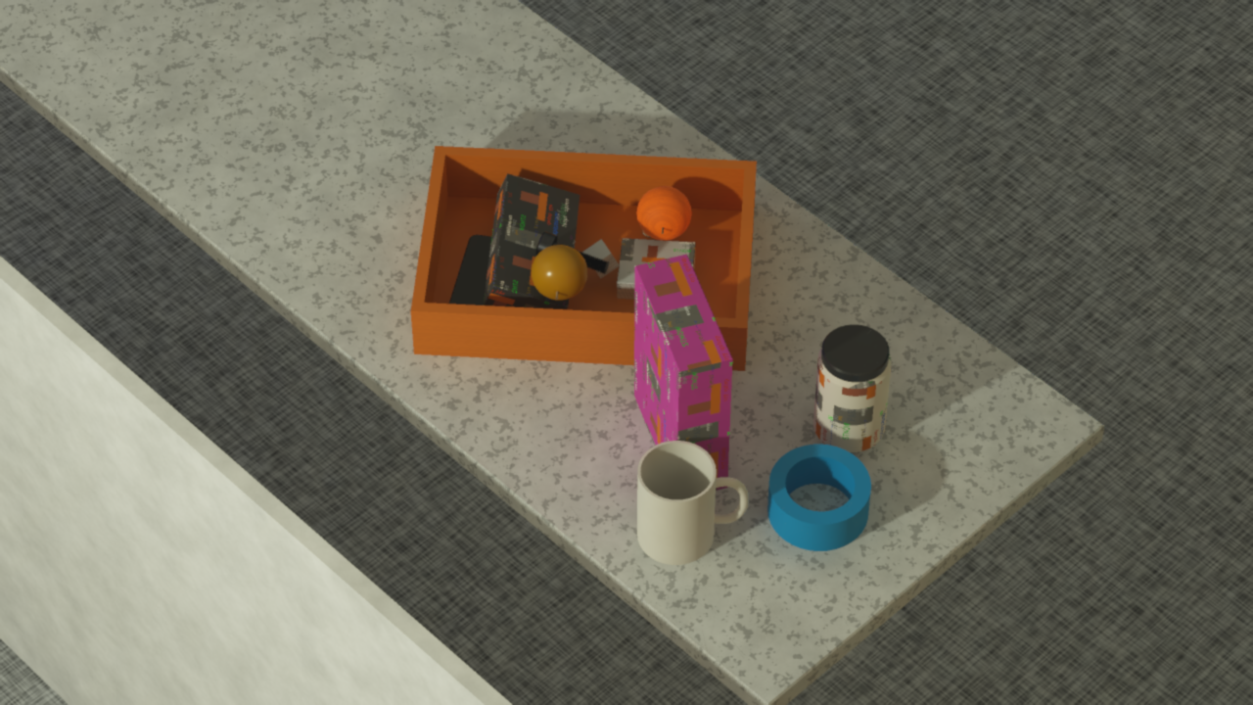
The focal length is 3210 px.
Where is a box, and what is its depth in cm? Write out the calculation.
Pixel: (680, 360)
Edge pixels: (683, 255), (683, 441)
Size in the image = 441 - 255 = 186 px
Physical size ≈ 20.1 cm
Depth = focal length × physical size / size in the image = 3210 × 20.1 / 186 = 346.9 cm
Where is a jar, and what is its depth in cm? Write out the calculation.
Pixel: (852, 388)
Edge pixels: (846, 449), (857, 325)
Size in the image = √((857 - 846)² + (449 - 325)²) = 124 px
Physical size ≈ 14.5 cm
Depth = focal length × physical size / size in the image = 3210 × 14.5 / 124 = 375.4 cm
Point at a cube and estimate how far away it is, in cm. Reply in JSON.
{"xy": [603, 255], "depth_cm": 370.5}
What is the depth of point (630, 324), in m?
3.610
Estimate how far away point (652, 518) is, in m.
3.432
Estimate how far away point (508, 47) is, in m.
4.001
